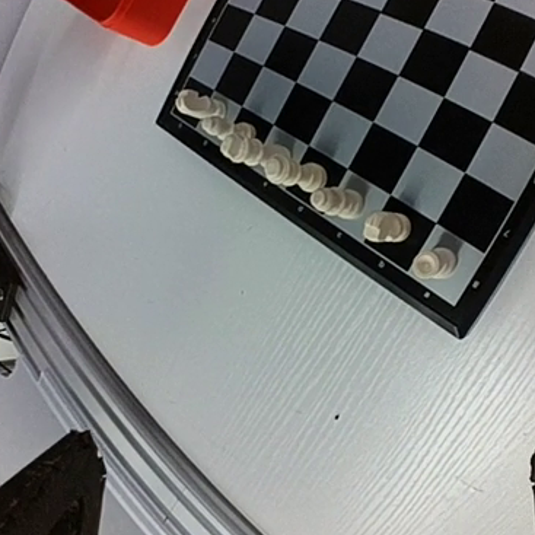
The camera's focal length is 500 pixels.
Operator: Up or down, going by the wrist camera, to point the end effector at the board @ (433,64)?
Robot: Up
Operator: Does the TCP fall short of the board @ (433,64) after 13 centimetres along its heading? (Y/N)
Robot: Y
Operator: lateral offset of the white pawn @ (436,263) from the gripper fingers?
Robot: 6.0 centimetres to the right
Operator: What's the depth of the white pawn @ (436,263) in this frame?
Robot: 23.7 centimetres
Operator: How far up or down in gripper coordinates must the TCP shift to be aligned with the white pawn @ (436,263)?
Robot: 3.9 centimetres down
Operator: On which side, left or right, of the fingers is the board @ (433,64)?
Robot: Right
